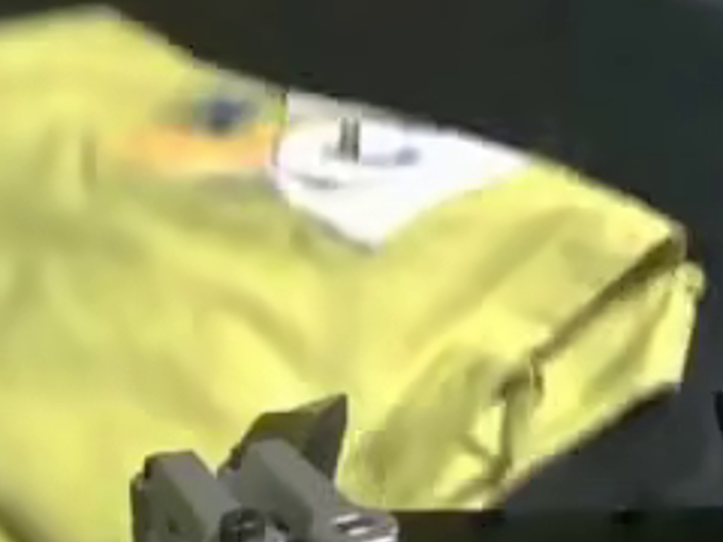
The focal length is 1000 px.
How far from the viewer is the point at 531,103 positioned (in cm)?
39.8

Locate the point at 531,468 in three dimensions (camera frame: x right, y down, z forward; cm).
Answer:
(4.2, 4.8, 24.3)

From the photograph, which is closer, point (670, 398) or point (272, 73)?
point (670, 398)

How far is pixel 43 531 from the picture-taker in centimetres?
21.0

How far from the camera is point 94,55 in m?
0.371

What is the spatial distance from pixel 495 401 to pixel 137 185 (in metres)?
0.128

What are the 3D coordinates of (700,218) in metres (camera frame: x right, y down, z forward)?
(0.121, -0.019, 0.341)

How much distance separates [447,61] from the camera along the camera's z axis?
422mm

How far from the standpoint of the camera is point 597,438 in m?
0.255

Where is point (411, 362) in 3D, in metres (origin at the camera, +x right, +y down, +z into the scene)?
(0.013, 0.023, 0.254)

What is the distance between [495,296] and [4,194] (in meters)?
0.145

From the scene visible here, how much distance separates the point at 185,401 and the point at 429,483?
0.061 m

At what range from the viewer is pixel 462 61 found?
0.423 metres

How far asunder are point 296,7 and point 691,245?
0.718 ft

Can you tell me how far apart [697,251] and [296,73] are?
17.4cm

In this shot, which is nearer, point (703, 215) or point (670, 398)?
point (670, 398)

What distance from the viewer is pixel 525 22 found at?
18.22 inches

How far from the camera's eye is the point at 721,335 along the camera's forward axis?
29.1cm

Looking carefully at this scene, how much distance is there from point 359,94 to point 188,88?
0.069 metres

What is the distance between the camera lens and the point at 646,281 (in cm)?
28.5
